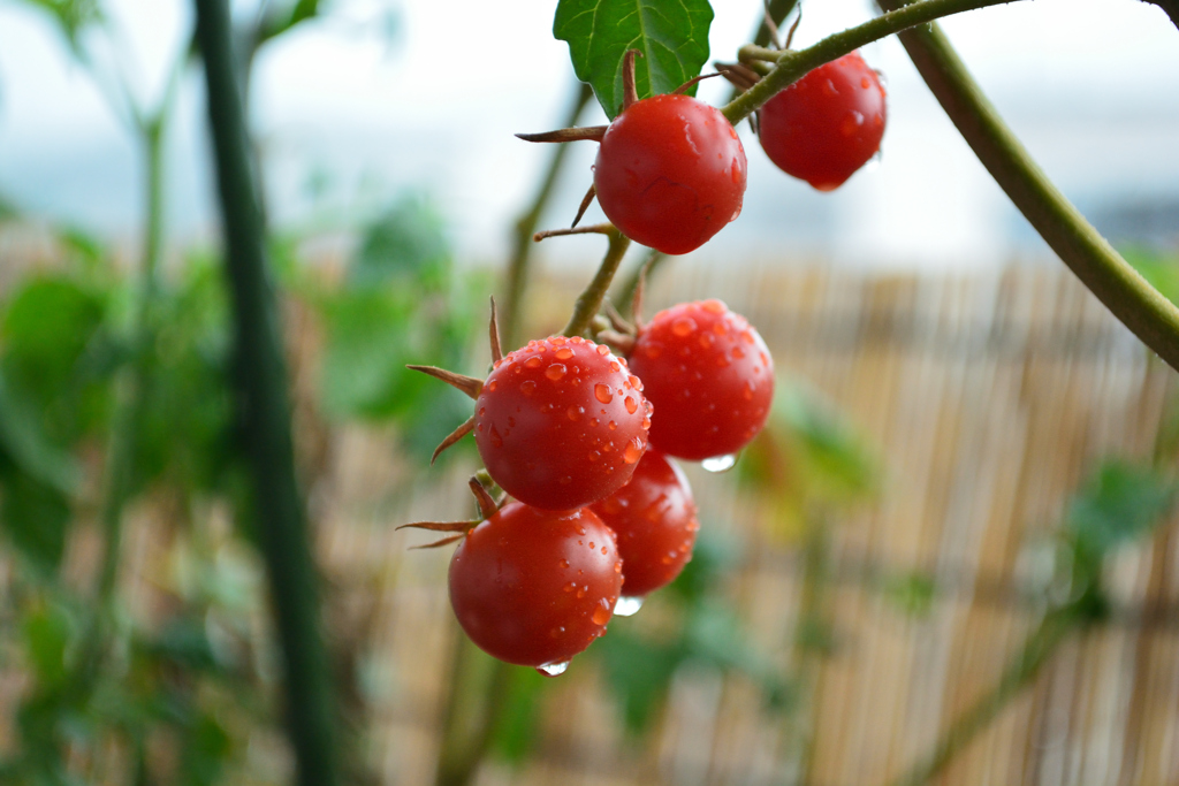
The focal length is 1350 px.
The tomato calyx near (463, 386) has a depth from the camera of 20.3 cm.
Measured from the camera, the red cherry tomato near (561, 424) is 19.4 cm away.
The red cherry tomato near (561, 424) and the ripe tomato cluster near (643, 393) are 2.2 cm apart.
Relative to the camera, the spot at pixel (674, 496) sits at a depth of 21.5 cm.
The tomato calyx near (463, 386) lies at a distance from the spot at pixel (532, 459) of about 1.9 cm.
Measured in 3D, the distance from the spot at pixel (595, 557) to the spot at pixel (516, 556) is 1.2 cm.
